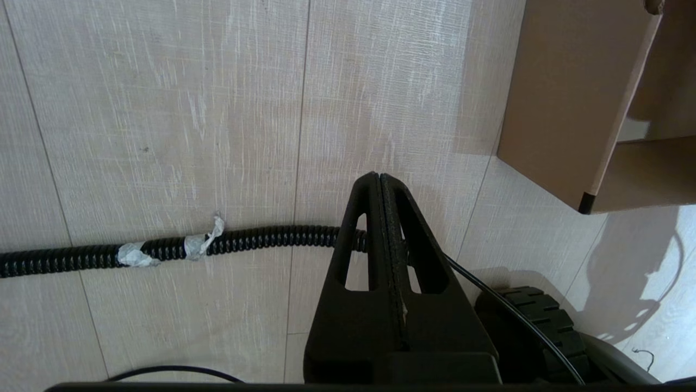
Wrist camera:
Quick one: depth of the spot at (246, 312)? No need to be exact.
=> 404mm.
Guess how far the black wheel at pixel (539, 321) is from the lens. No need to be exact.
=> 384mm.
Need depth of the spot at (670, 280) from the camera. No need to be exact.
=> 547mm.
Calculate the distance from the spot at (670, 280) to the black wheel at pixel (539, 321). No need to be exact.
=> 339mm.
The spot at (94, 281) vs the spot at (85, 49): is the first one farther from the camera?
=> Yes.
